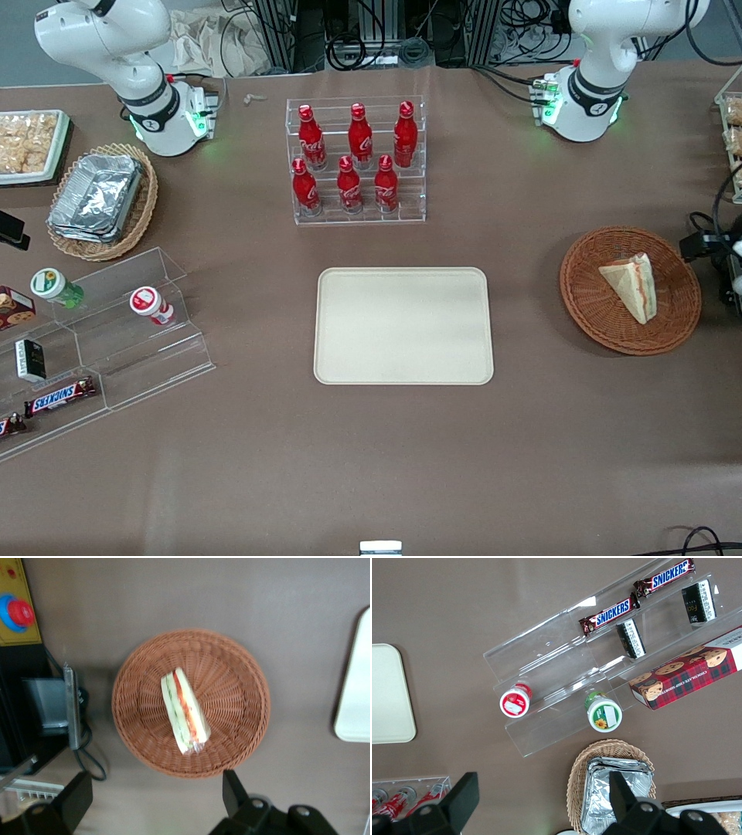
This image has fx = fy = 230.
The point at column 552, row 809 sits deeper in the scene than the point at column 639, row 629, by 4 inches.
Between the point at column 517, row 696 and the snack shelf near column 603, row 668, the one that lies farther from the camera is the snack shelf near column 603, row 668.
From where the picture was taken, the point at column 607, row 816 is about 23 inches away.
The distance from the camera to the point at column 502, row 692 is 22 inches.
